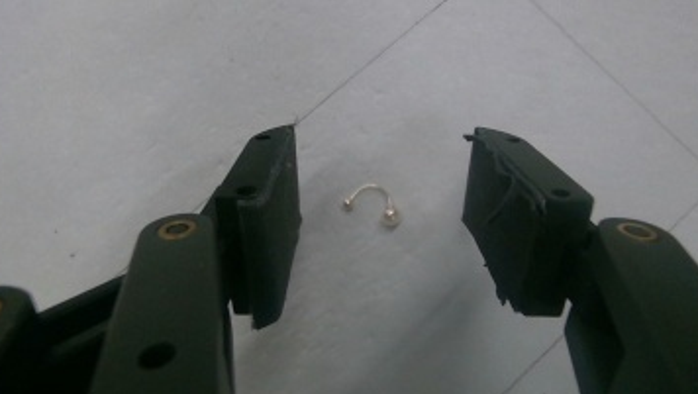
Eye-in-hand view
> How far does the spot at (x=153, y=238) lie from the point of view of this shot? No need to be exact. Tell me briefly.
Maybe 0.07 m.
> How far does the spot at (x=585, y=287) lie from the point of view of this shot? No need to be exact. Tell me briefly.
Maybe 0.07 m.
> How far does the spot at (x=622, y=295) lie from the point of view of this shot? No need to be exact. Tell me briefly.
Maybe 0.06 m.
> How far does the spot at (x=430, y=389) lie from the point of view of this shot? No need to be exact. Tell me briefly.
Maybe 0.11 m.
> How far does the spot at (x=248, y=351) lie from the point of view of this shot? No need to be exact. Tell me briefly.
Maybe 0.11 m.
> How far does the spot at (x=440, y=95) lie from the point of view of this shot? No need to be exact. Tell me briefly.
Maybe 0.12 m.
